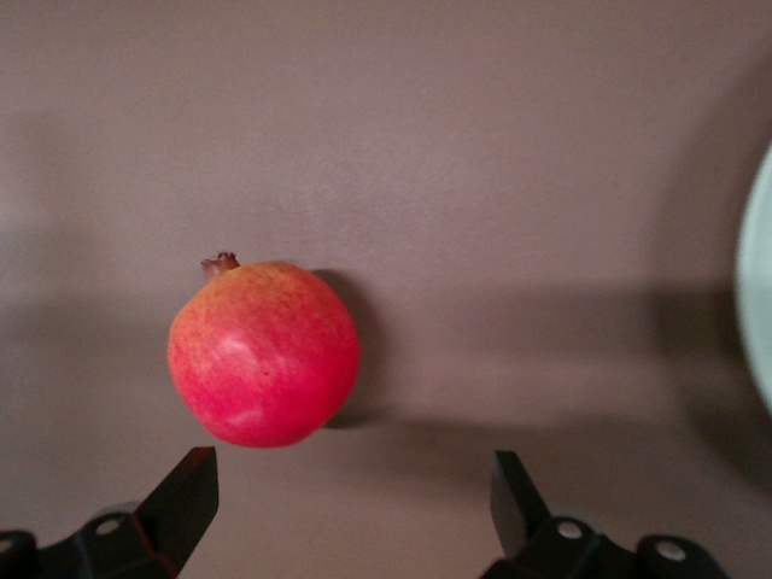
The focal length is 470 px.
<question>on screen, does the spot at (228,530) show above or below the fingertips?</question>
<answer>below</answer>
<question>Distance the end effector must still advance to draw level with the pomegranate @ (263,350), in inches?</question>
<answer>0.5 in</answer>
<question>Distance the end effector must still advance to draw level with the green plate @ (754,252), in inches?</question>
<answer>0.7 in</answer>
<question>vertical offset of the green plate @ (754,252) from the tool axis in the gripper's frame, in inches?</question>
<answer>up by 2.9 in</answer>
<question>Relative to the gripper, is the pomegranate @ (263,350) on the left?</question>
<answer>yes</answer>
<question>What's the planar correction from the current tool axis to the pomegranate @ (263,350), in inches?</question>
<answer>left by 1.4 in / up by 1.4 in</answer>
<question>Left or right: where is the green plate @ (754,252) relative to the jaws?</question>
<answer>right</answer>
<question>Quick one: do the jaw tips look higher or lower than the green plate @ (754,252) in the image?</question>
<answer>lower</answer>
